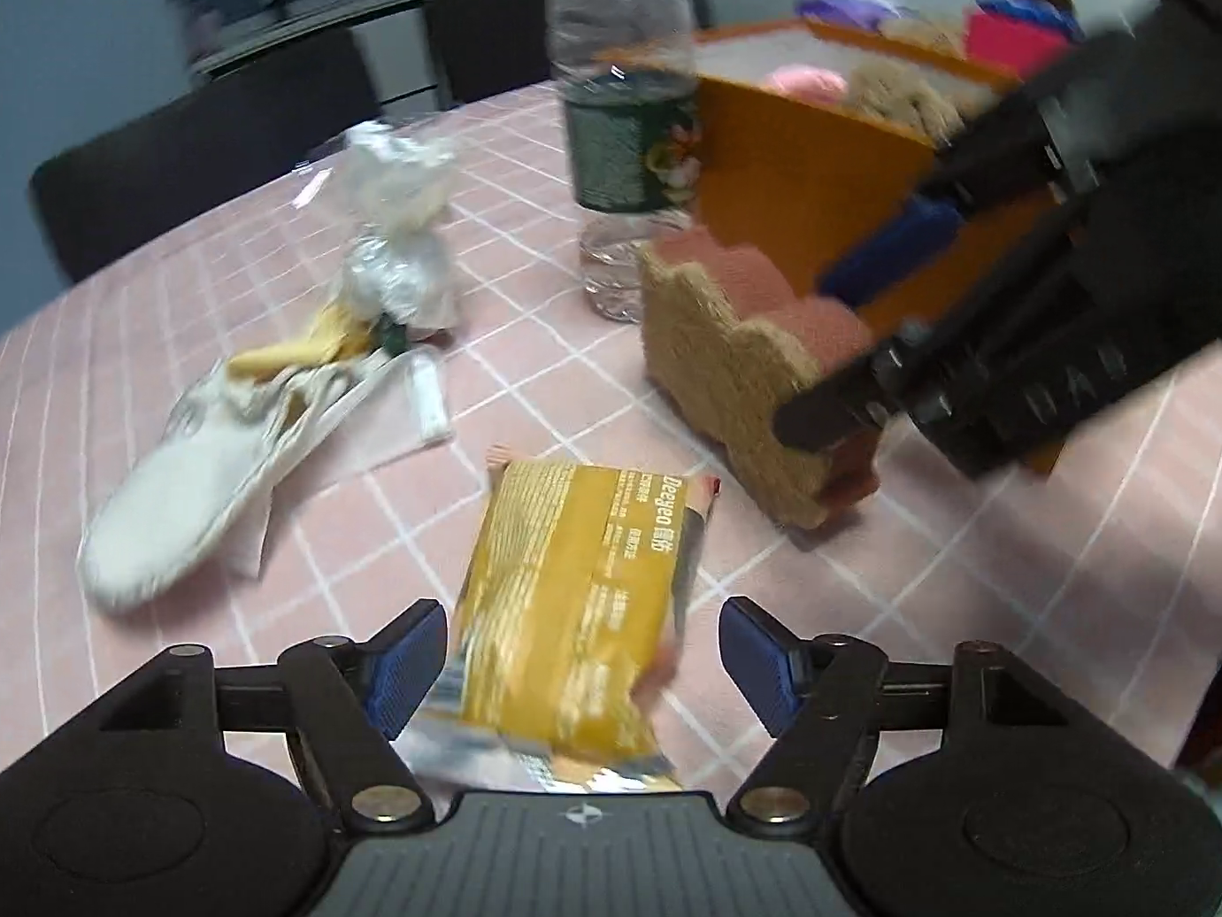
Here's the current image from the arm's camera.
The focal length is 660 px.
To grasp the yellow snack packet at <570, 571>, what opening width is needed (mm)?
It measures about 66 mm.
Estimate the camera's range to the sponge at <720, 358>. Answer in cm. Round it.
About 21 cm from the camera.
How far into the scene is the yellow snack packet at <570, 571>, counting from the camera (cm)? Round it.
19 cm.
